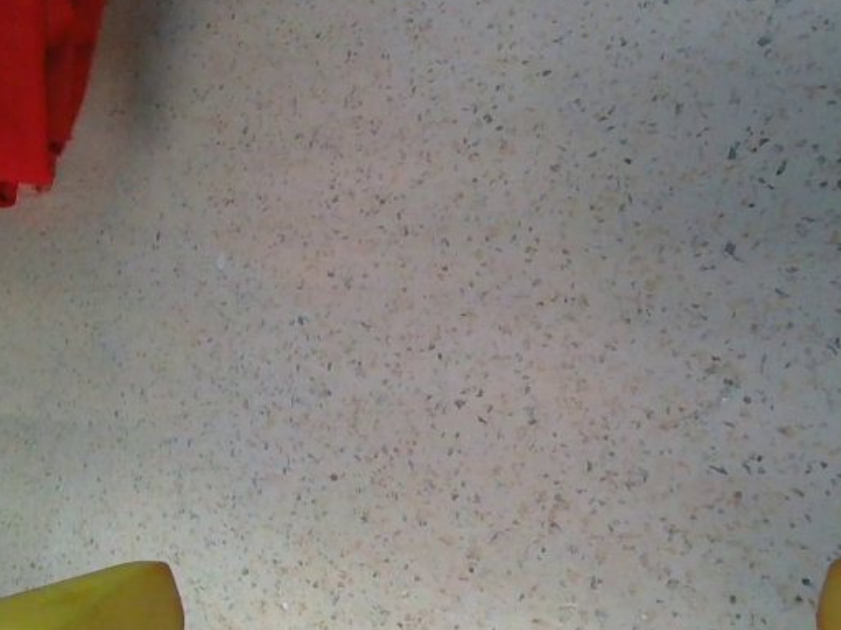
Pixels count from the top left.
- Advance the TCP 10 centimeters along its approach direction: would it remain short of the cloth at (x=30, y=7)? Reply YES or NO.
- YES
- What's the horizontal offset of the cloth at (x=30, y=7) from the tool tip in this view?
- 21.9 centimeters left
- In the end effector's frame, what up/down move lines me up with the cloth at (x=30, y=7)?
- 8.6 centimeters up
